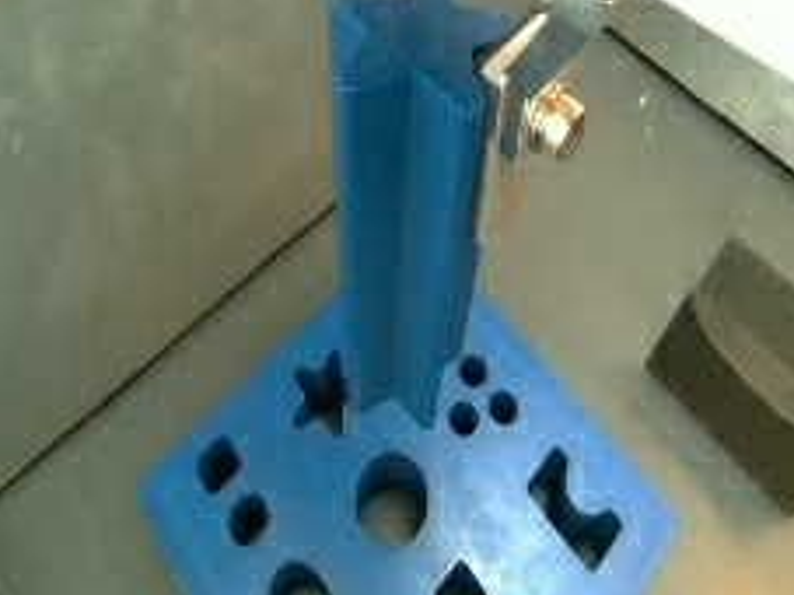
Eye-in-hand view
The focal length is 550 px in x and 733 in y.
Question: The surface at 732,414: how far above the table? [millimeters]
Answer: 29 mm.

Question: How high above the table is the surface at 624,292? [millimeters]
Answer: 0 mm.

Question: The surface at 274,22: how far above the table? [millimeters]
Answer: 98 mm.

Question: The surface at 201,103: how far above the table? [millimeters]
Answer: 86 mm.

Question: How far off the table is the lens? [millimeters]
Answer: 368 mm.

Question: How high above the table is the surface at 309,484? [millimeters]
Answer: 49 mm.

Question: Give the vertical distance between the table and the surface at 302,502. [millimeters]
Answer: 49 mm.

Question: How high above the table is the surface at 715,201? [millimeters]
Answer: 0 mm.

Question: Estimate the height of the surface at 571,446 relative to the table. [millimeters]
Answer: 49 mm.

